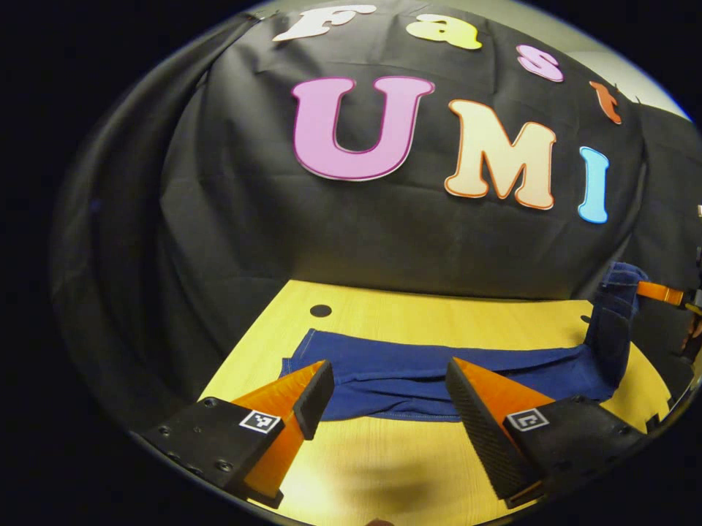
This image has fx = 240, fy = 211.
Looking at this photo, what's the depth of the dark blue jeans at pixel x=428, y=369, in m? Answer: 0.35m
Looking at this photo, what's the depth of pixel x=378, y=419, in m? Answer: 0.26m
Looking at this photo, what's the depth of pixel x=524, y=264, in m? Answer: 0.54m
